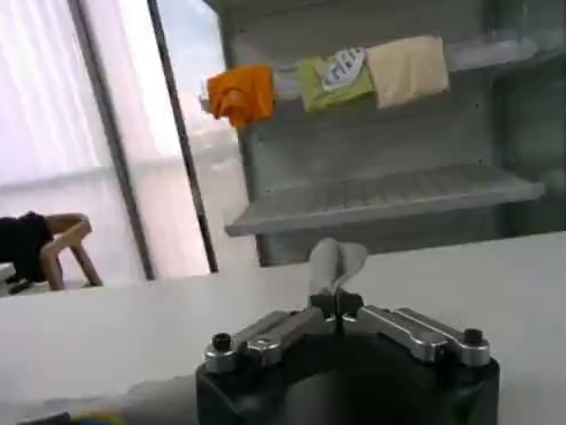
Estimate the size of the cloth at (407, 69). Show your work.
Actual size ≈ 18.7 cm
Opposite edges: (372, 78), (444, 61)
Size in pixels = √((444 - 372)² + (78 - 61)²) = 74 px
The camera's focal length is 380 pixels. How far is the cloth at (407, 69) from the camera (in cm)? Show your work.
Distance from the camera = focal length · actual size / size in pixels = 380 · 18.7 / 74 = 96.0 cm
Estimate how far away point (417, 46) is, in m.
0.98
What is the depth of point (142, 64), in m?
1.65
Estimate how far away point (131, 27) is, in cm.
162.1
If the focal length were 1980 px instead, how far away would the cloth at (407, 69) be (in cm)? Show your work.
Distance from the camera = focal length · actual size / size in pixels = 1980 · 18.7 / 74 = 500.4 cm
